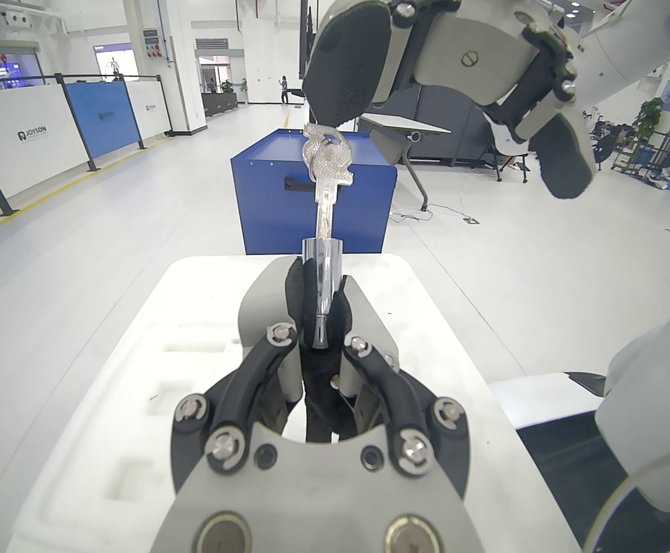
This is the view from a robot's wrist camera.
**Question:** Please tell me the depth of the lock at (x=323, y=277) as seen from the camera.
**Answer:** approx. 12cm

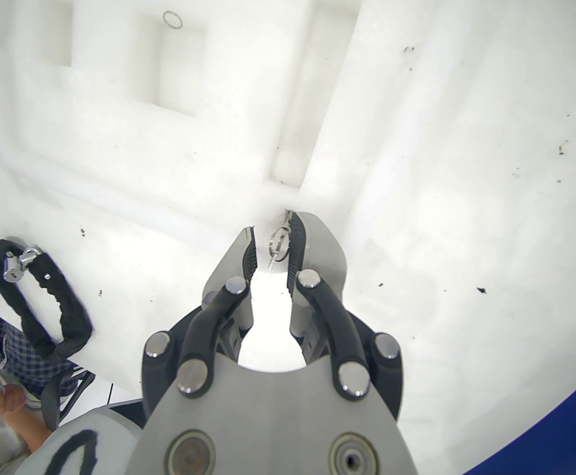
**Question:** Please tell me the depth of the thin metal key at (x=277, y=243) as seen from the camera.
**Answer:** approx. 14cm

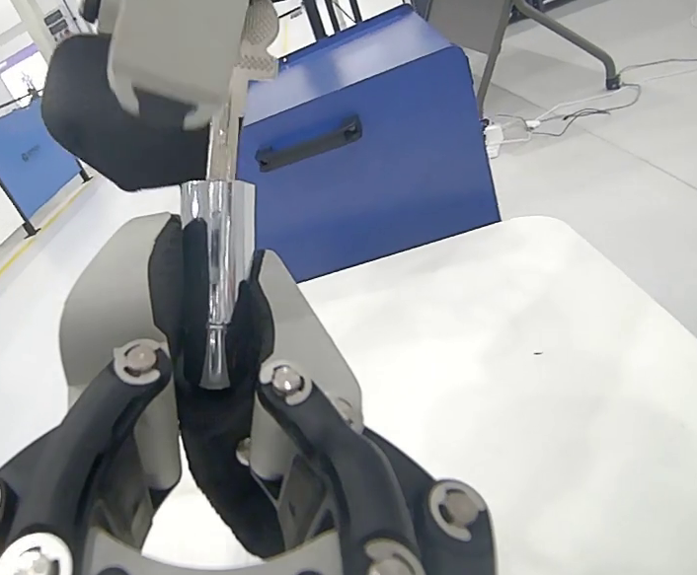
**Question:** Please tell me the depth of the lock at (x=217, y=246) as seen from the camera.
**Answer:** approx. 11cm

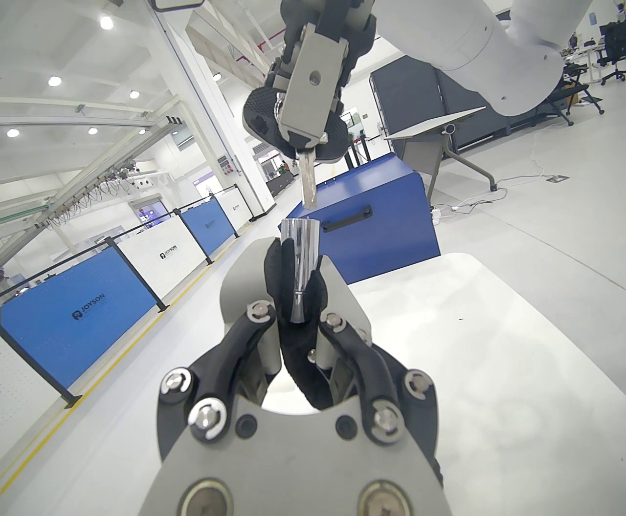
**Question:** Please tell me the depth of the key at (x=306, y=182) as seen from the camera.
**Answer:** approx. 12cm

